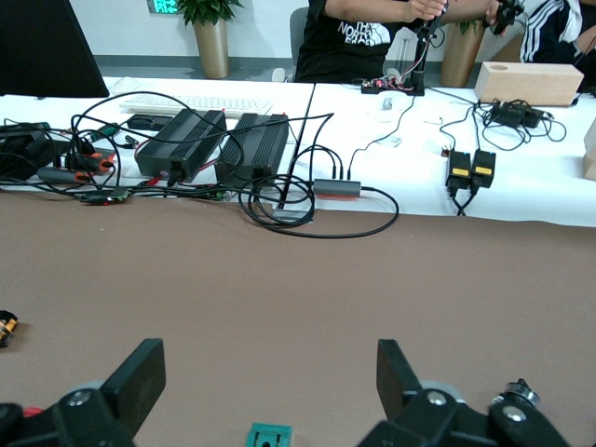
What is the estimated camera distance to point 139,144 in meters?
0.907

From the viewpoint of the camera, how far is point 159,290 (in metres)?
0.556

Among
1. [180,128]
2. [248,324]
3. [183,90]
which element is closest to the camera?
[248,324]

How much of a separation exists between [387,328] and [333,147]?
0.518 meters

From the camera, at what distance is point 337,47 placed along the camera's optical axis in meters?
1.534

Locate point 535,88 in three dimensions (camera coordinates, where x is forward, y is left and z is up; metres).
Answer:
(1.027, -0.675, 0.401)

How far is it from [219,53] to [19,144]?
285.7cm

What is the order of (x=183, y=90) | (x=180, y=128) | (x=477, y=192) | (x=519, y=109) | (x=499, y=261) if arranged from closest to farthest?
(x=499, y=261) → (x=477, y=192) → (x=180, y=128) → (x=519, y=109) → (x=183, y=90)

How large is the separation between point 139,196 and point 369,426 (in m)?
0.601

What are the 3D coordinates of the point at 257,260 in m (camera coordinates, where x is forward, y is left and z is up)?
(0.598, 0.071, -0.054)

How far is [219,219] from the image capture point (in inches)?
26.68

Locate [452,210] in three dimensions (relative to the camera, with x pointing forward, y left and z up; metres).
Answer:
(0.697, -0.293, 0.033)

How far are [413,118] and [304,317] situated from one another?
727 mm

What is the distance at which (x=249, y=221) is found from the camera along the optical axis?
67.4 centimetres

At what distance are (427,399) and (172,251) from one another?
0.572m

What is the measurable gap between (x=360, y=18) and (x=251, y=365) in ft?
4.385

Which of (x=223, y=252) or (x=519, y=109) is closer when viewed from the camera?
(x=223, y=252)

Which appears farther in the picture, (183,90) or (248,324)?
(183,90)

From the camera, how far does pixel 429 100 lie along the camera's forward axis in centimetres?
110.3

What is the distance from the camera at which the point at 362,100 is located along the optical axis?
1111 mm

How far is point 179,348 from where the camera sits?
18.92 inches

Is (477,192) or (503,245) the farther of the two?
(477,192)

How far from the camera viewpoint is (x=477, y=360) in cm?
46.1
